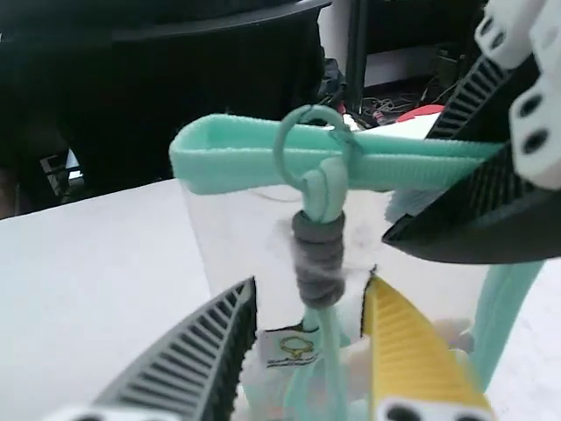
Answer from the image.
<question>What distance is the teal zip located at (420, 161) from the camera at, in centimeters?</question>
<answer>Around 13 centimeters.</answer>
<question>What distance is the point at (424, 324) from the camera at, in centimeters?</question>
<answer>Around 10 centimeters.</answer>
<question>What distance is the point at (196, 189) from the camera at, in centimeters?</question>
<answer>Around 12 centimeters.</answer>
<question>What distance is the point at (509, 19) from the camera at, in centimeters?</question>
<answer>Around 13 centimeters.</answer>
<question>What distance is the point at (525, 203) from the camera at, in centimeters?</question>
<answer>Around 10 centimeters.</answer>
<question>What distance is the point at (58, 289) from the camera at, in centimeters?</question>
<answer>Around 37 centimeters.</answer>
